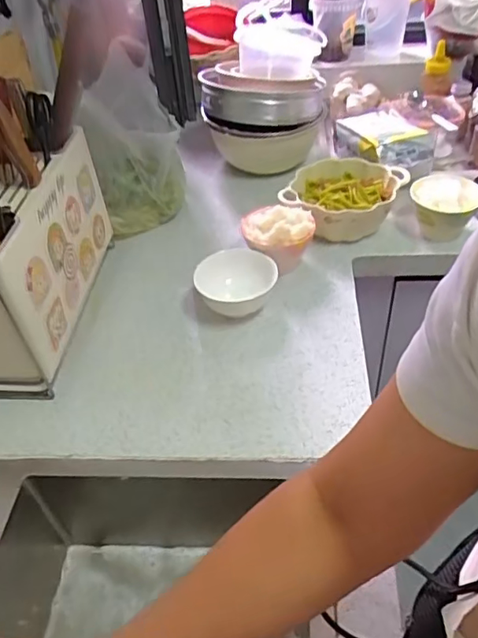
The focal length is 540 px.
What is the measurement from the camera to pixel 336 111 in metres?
1.174

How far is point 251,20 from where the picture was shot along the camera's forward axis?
4.124 ft

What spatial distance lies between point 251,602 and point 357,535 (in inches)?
3.14

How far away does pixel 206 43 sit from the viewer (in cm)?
122.2

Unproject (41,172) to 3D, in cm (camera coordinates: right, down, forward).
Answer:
(-26.7, -19.7, 73.9)

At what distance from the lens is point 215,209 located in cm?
110.9

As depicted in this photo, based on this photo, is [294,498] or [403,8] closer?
[294,498]

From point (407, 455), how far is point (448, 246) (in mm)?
707

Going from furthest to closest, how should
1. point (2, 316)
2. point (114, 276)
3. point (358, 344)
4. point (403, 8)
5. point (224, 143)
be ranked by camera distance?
point (403, 8) > point (224, 143) > point (114, 276) > point (358, 344) > point (2, 316)

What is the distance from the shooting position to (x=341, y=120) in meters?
1.161

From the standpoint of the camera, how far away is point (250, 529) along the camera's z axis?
35.1cm

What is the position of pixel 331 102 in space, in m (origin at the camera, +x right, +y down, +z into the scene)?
(0.201, -0.472, 1.191)

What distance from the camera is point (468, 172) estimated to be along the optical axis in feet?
3.548

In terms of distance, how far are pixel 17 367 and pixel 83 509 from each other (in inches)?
8.34

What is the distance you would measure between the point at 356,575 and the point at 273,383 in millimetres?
403

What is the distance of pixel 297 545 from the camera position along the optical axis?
348mm

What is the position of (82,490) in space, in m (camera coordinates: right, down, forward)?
(-0.204, 0.223, 0.702)

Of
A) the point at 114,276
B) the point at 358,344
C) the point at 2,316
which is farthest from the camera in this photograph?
the point at 114,276

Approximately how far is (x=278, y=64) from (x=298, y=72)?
0.077 meters

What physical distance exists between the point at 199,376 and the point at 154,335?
0.117 m

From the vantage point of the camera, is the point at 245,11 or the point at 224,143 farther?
the point at 245,11

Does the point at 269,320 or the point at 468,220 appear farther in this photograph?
the point at 468,220

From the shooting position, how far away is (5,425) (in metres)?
0.738
